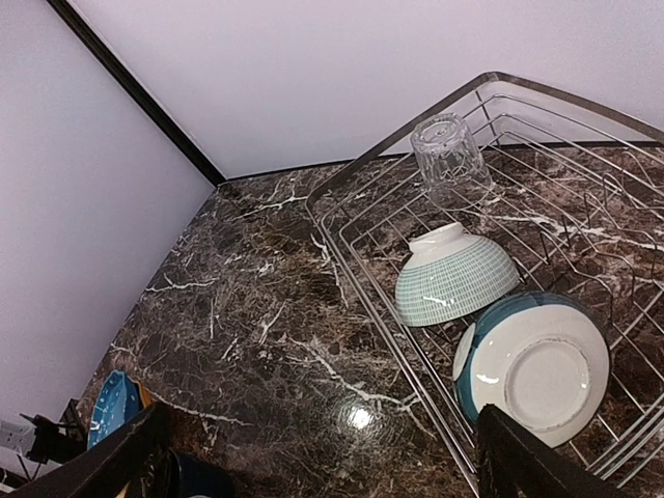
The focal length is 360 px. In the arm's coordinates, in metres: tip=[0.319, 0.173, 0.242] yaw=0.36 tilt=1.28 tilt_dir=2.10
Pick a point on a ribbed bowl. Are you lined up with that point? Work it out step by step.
Ribbed bowl: at (453, 274)
Spot straight below the gripper: (463, 484)
Offset right in the image ≈ 0.041 m (measured in the arm's xy plane; from this camera angle, the point appears left of the landing spot)
Offset up in the image ≈ 0.131 m
Image right, in the arm's axes = (cos(yaw), sin(yaw)) = (cos(0.36), sin(0.36)) = (0.936, 0.352)
Image up, in the arm's axes = (-sin(yaw), cos(yaw)) = (-0.352, 0.936)
Move = offset right * image right + offset up * image up = 0.041 * (0.936, 0.352) + 0.131 * (-0.352, 0.936) = (-0.008, 0.137) m
New position = tip + move = (0.319, 0.173) + (-0.008, 0.137) = (0.311, 0.310) m
Length of the move = sqrt((-0.008)^2 + 0.137^2) = 0.137 m
Lined up (within 0.02 m)? 0.137 >= 0.02, so no
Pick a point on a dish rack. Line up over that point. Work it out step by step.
Dish rack: at (405, 134)
Spot straight below the gripper: (463, 484)
Offset right in the image ≈ 0.044 m (measured in the arm's xy plane; from this camera angle, the point appears left of the landing spot)
Offset up in the image ≈ 0.363 m
Image right, in the arm's axes = (cos(yaw), sin(yaw)) = (cos(0.36), sin(0.36)) = (0.936, 0.352)
Image up, in the arm's axes = (-sin(yaw), cos(yaw)) = (-0.352, 0.936)
Move = offset right * image right + offset up * image up = 0.044 * (0.936, 0.352) + 0.363 * (-0.352, 0.936) = (-0.087, 0.355) m
New position = tip + move = (0.319, 0.173) + (-0.087, 0.355) = (0.232, 0.528) m
Length of the move = sqrt((-0.087)^2 + 0.355^2) = 0.366 m
Lined up to begin with (within 0.02 m)? 0.366 >= 0.02, so no
